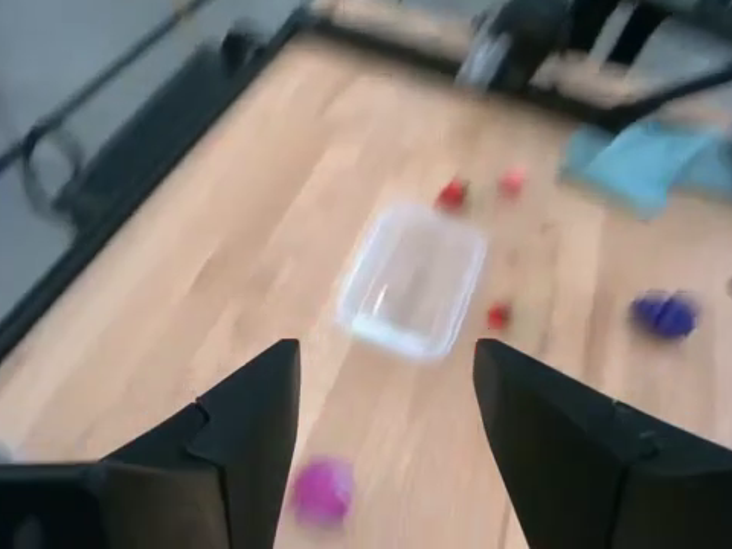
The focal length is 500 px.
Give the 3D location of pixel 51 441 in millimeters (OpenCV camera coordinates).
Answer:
(-283, 150, 427)

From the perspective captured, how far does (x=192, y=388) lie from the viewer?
1.539ft

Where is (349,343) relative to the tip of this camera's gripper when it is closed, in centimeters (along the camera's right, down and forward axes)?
(-2.3, 5.2, 40.4)

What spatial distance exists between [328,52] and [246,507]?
814 mm

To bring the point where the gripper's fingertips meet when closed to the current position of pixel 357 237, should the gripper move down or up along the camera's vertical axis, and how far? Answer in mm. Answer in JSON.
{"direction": "up", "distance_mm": 64}

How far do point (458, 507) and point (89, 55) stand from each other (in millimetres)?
2250

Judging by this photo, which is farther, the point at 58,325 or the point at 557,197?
the point at 557,197

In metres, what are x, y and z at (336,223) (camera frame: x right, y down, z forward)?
(-0.037, -0.062, 0.598)

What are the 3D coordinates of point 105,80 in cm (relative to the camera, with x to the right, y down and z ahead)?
(-103.2, -77.1, 190.9)

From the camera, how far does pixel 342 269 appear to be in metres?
0.563

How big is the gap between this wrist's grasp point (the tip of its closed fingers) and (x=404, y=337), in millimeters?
418

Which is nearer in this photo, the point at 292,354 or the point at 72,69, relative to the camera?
the point at 292,354

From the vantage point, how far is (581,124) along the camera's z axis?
751mm

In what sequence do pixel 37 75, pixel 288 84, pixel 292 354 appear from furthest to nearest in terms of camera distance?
1. pixel 37 75
2. pixel 288 84
3. pixel 292 354

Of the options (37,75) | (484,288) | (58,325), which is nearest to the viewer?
(58,325)

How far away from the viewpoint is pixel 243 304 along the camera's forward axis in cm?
52.4

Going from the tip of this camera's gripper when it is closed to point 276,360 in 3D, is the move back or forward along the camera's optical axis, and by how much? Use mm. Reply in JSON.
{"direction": "back", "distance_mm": 17}

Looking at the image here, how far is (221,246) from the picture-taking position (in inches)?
22.11

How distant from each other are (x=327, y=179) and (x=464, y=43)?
1.242 ft

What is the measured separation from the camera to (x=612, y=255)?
0.618m

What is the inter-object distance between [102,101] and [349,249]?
173.1 cm

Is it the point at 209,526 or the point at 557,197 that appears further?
the point at 557,197

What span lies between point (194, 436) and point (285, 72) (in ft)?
2.508

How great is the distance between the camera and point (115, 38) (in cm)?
204.5

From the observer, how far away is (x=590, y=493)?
6.5 cm

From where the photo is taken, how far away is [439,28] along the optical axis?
0.836 meters

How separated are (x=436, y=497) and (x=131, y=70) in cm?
208.9
